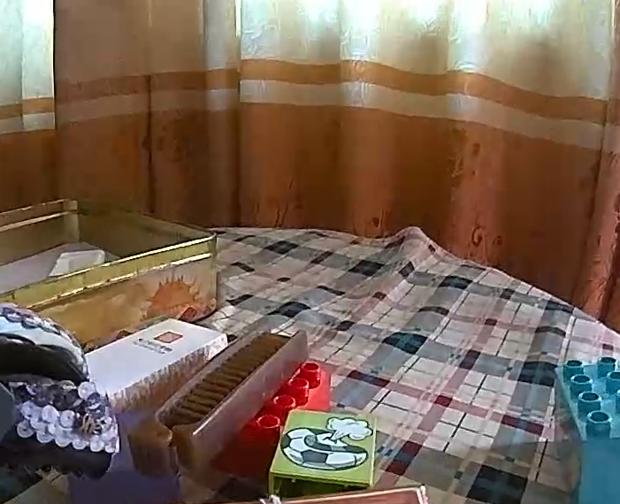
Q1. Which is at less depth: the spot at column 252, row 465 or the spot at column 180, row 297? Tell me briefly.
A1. The spot at column 252, row 465.

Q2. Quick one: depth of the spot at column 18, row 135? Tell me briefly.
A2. Estimated at 1.002 metres.

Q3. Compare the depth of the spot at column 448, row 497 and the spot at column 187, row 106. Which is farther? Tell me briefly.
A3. The spot at column 187, row 106, by depth.

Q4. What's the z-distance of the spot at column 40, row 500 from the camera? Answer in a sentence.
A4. The spot at column 40, row 500 sits about 0.170 metres away.

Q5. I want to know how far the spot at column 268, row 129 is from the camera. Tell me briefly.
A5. 0.782 metres, roughly.

